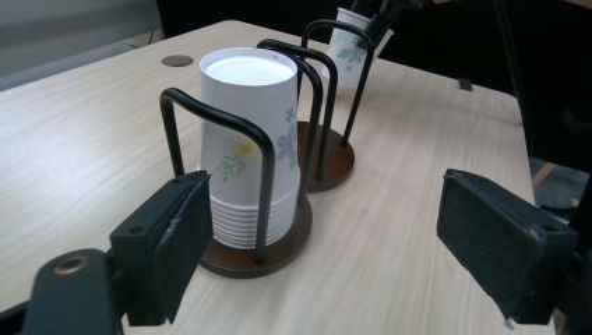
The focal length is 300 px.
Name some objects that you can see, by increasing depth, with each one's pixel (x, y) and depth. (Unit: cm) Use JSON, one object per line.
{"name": "black wire cup holder", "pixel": [219, 258], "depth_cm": 21.3}
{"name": "black wire cup holder", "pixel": [333, 159], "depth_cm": 31.1}

